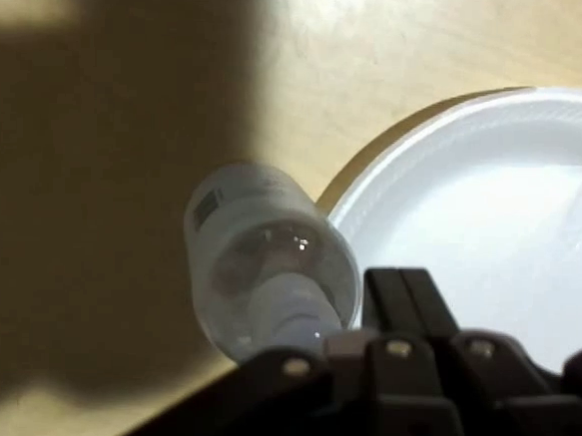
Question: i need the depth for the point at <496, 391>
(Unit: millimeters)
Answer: 115 millimeters.

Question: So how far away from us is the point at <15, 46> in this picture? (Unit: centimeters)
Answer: 29.8 centimeters.

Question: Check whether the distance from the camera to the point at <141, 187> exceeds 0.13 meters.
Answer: Yes.

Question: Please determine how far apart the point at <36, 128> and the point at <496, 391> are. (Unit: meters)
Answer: 0.248 meters.

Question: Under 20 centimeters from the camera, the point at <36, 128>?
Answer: No.

